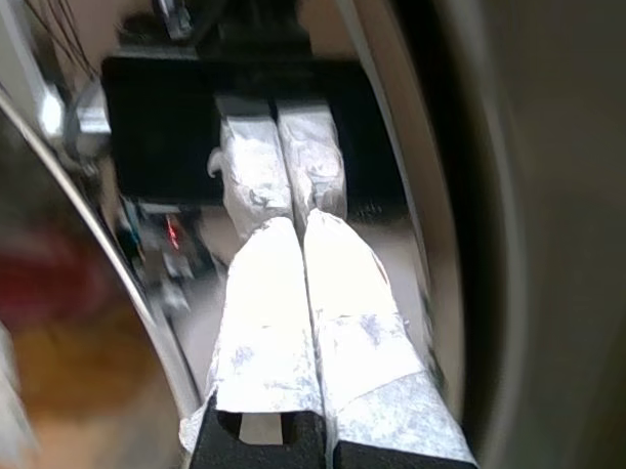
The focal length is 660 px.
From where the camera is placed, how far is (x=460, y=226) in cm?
15.3

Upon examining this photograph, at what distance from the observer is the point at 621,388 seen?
19.7cm

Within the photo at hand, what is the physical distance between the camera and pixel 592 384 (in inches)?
7.64

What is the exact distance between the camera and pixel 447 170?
144mm

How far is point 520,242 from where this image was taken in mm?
159

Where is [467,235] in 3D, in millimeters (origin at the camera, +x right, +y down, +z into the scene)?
(34, 0, 155)

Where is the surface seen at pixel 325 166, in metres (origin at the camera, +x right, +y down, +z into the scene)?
(0.002, -0.014, 0.141)

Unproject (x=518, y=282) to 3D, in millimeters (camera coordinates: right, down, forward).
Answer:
(49, 12, 166)

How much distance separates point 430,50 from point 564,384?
0.113 meters

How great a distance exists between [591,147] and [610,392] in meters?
0.088

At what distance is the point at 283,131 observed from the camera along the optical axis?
0.477ft

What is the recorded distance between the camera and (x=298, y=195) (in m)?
0.138

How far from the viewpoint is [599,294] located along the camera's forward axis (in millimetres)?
173

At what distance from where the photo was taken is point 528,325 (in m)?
0.175
